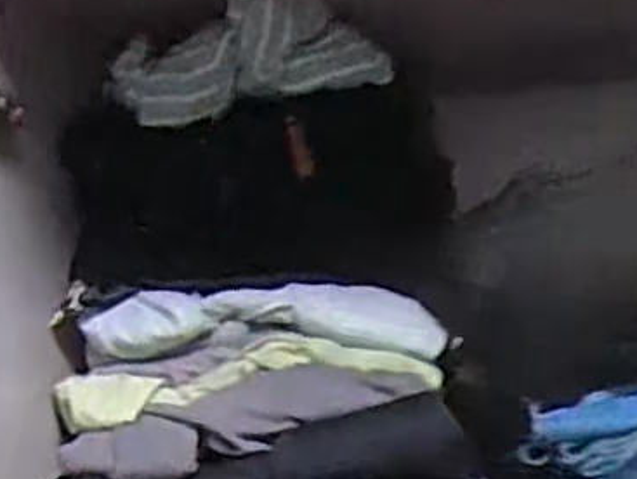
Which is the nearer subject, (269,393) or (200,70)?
(269,393)

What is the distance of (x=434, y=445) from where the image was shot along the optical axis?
615 millimetres

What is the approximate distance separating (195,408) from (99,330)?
90mm

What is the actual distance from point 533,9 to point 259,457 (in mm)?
429

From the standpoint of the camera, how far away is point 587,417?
0.707 m

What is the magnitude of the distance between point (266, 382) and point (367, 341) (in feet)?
0.251

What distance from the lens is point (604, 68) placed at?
0.801m

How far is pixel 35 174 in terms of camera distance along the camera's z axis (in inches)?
26.30

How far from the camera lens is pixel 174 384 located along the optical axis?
26.16 inches

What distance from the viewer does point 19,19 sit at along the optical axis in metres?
0.657

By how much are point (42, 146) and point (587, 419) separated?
0.437 meters

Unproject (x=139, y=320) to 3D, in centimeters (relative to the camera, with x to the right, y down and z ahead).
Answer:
(-12.3, 5.6, 66.7)

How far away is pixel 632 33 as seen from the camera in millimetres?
791

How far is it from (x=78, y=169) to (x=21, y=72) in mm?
81

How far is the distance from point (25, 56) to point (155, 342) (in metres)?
0.212

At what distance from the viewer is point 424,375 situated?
662 mm

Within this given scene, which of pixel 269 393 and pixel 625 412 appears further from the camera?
pixel 625 412

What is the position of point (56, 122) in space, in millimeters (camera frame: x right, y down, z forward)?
(-184, -82, 693)

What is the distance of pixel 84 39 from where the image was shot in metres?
0.697

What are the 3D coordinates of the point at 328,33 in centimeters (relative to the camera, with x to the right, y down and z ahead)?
(0.8, -15.2, 73.0)
